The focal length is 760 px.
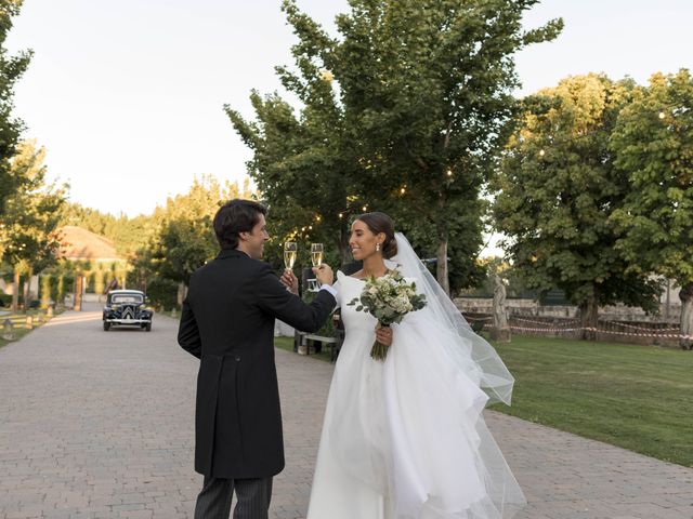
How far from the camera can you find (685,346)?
30656 millimetres

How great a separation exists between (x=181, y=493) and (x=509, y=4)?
12699 millimetres

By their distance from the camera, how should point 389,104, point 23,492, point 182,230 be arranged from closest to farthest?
point 23,492 < point 389,104 < point 182,230

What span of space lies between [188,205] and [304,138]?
39.5 meters

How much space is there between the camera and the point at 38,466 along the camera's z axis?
6918mm

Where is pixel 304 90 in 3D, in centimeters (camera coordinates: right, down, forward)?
(-109, -444, 1988)

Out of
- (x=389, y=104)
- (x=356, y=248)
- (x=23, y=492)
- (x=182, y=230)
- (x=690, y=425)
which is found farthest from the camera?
(x=182, y=230)

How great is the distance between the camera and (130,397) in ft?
39.2

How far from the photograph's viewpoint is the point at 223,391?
12.3 ft

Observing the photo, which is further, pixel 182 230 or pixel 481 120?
pixel 182 230

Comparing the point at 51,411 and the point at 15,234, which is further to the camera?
the point at 15,234

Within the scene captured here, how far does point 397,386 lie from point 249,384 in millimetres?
1252

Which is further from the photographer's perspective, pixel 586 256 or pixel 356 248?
pixel 586 256

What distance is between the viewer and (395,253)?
16.5 feet

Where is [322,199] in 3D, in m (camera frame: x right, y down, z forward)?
(-0.62, -1.54, 19.41)

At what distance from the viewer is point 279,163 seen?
17.8m

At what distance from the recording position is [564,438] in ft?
29.0

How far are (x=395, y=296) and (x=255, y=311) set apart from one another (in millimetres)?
1038

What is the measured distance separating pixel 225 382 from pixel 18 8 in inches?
720

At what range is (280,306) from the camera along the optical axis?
3689 millimetres

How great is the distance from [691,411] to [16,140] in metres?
16.1

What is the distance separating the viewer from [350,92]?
1623 centimetres

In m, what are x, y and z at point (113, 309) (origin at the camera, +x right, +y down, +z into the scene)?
(-10.04, 2.17, 32.66)
